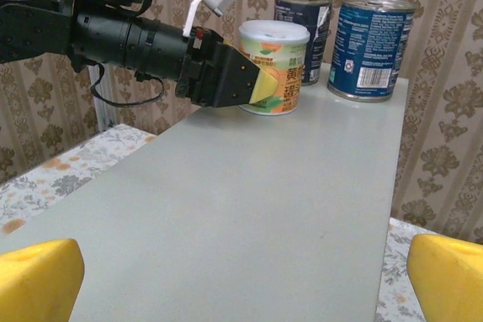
In the left-right direction, the can at (374, 24) is displaced from the claw by 14.9 cm right.
Along where the gripper points, the separation between its tips and the can at (374, 24) is 30.5 cm.
